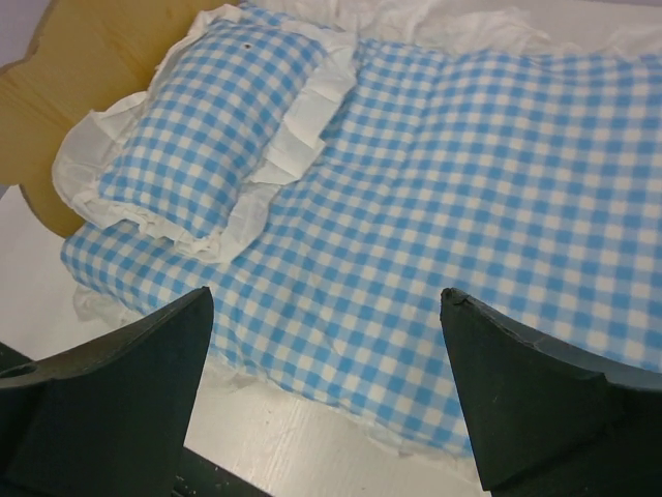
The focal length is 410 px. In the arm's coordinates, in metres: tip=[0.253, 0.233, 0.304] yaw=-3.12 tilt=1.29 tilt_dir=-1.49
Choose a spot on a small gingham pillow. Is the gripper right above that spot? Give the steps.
Small gingham pillow: pixel (240, 108)
Going straight down, the gripper lands at: (371, 353)
Offset right in the picture ~ -0.103 m
Offset up in the picture ~ 0.213 m
Picture right, in the arm's axes = (cos(yaw), sin(yaw)) = (cos(-3.12), sin(-3.12)) = (-1.000, -0.022)
Picture up, in the arm's axes = (-sin(yaw), cos(yaw)) = (0.022, -1.000)
Move = offset right * picture right + offset up * picture up = -0.103 * (-1.000, -0.022) + 0.213 * (0.022, -1.000) = (0.108, -0.211) m
New position = tip + move = (0.253, 0.233) + (0.108, -0.211) = (0.361, 0.022) m
Length of the move = sqrt(0.108**2 + (-0.211)**2) = 0.237 m
Lined up (within 0.02 m)? 0.237 >= 0.02, so no
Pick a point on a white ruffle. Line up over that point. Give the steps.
White ruffle: pixel (90, 147)
Going straight down, the gripper lands at: (371, 353)
Offset right in the picture ~ -0.242 m
Offset up in the picture ~ 0.185 m
Picture right, in the arm's axes = (cos(yaw), sin(yaw)) = (cos(-3.12), sin(-3.12)) = (-1.000, -0.022)
Picture up, in the arm's axes = (-sin(yaw), cos(yaw)) = (0.022, -1.000)
Move = offset right * picture right + offset up * picture up = -0.242 * (-1.000, -0.022) + 0.185 * (0.022, -1.000) = (0.246, -0.180) m
New position = tip + move = (0.253, 0.233) + (0.246, -0.180) = (0.499, 0.053) m
Length of the move = sqrt(0.246**2 + (-0.180)**2) = 0.305 m
Lined up to begin with (within 0.02 m)? 0.305 >= 0.02, so no
